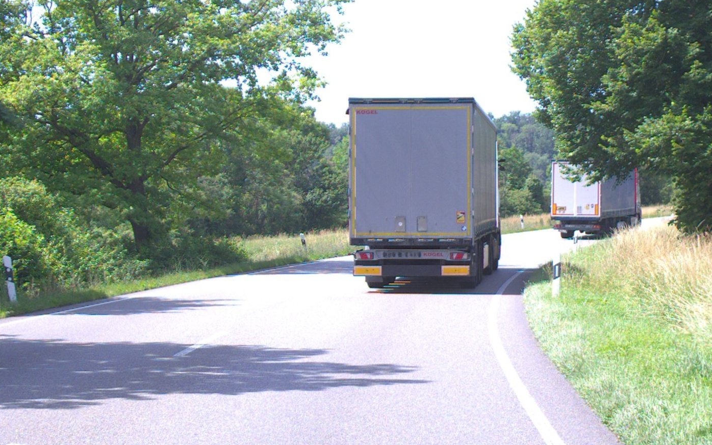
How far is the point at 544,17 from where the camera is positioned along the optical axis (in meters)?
49.4

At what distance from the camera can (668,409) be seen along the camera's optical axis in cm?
1248

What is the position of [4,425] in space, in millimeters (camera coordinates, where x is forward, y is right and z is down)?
(13117, -2638, 1511)

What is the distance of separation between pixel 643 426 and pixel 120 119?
43.5m

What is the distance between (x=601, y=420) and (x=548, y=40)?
33.0m

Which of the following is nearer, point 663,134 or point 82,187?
point 663,134

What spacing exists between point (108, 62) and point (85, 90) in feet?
3.92

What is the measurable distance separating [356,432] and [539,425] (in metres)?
1.47

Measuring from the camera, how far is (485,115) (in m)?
34.2

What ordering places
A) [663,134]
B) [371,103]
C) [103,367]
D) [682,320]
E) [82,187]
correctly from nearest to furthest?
[103,367] → [682,320] → [371,103] → [663,134] → [82,187]

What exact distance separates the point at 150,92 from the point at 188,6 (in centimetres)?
262

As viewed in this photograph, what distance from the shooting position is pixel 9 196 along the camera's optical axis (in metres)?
42.0

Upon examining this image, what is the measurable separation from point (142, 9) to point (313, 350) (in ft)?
110

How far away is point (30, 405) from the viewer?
47.8 ft

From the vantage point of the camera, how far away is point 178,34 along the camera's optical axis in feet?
161

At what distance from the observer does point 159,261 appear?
45.0 metres

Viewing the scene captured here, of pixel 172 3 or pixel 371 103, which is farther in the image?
pixel 172 3

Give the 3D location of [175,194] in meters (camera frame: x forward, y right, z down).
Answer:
(51.40, -5.32, -0.81)

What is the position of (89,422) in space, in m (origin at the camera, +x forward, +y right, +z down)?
(13.33, -2.04, 1.52)

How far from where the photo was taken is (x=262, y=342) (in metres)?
21.9

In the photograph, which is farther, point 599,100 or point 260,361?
point 599,100

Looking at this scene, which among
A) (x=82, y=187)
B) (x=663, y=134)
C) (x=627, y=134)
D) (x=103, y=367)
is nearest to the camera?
(x=103, y=367)

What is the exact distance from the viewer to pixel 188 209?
5761cm
